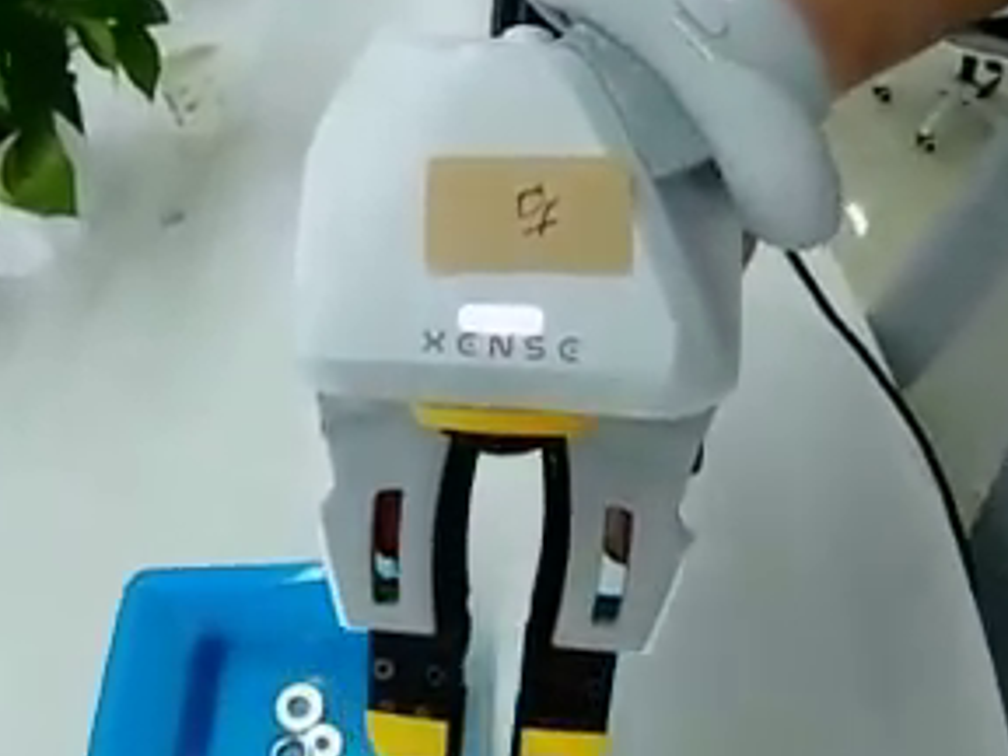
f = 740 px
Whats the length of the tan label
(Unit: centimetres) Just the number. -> 2.6
